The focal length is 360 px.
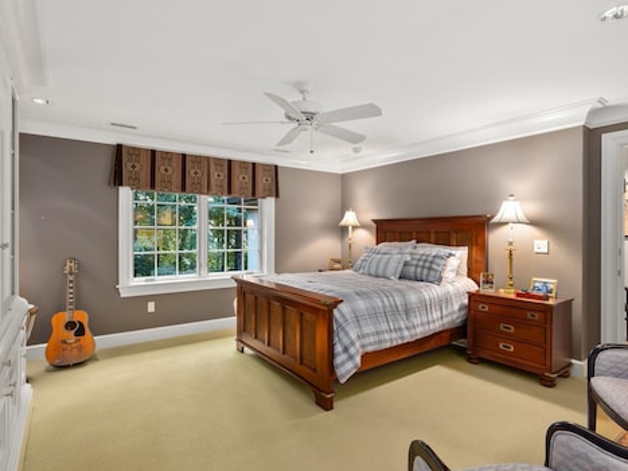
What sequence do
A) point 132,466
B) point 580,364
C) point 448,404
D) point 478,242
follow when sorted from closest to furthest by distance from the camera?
point 132,466 → point 448,404 → point 580,364 → point 478,242

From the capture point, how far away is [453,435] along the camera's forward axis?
232 centimetres

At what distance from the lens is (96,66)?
2.59 meters

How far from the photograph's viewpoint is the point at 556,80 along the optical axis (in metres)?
2.77

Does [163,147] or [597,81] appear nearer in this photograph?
[597,81]

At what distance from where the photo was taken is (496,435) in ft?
7.56

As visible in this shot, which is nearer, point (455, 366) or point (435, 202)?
point (455, 366)

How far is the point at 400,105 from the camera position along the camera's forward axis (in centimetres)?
332

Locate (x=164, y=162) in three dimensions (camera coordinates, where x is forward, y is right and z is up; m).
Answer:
(4.38, -1.79, 0.88)

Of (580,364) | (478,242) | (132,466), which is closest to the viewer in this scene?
(132,466)

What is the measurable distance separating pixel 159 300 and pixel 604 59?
469 centimetres

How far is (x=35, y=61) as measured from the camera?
241 cm

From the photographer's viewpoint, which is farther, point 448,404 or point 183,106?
point 183,106

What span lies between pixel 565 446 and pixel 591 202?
2948 millimetres

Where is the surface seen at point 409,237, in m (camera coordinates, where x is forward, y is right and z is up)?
(4.82, 1.26, -0.03)

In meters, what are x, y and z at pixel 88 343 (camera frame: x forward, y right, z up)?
(3.56, -2.24, -1.08)

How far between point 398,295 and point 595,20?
2235mm

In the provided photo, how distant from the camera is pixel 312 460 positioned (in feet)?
6.75

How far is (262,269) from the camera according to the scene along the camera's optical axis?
5.27 meters

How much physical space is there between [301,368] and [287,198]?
2992mm

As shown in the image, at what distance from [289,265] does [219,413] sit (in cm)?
302

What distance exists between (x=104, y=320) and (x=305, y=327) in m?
2.54

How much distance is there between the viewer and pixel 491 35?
2.18 metres
